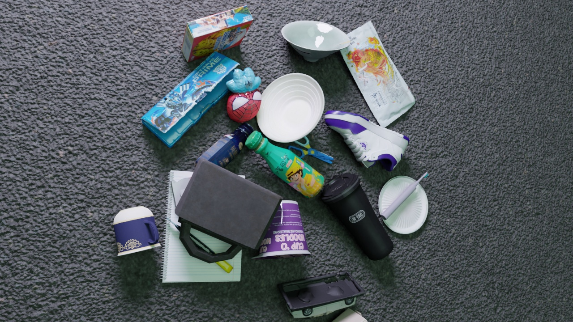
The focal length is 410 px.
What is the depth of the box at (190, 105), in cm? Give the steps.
Edge pixels: (155, 134), (232, 59)
Real size parallel to the image plane ≈ 24.5 cm
Apparent size = √((232 − 155)² + (134 − 59)²) = 107 px
Distance from the camera = focal length × real size / apparent size = 410 × 24.5 / 107 = 93.9 cm
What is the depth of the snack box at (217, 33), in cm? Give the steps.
Edge pixels: (182, 43), (252, 21)
Real size parallel to the image plane ≈ 16.8 cm
Apparent size = √((252 − 182)² + (43 − 21)²) = 73 px
Distance from the camera = focal length × real size / apparent size = 410 × 16.8 / 73 = 94.4 cm
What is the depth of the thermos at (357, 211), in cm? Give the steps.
Edge pixels: (334, 176), (378, 260)
Real size parallel to the image plane ≈ 23.6 cm
Apparent size = √((378 − 334)² + (260 − 176)²) = 95 px
Distance from the camera = focal length × real size / apparent size = 410 × 23.6 / 95 = 101.9 cm
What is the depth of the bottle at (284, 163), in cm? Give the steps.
Edge pixels: (248, 136), (319, 191)
Real size parallel to the image plane ≈ 21.4 cm
Apparent size = √((319 − 248)² + (191 − 136)²) = 90 px
Distance from the camera = focal length × real size / apparent size = 410 × 21.4 / 90 = 97.5 cm
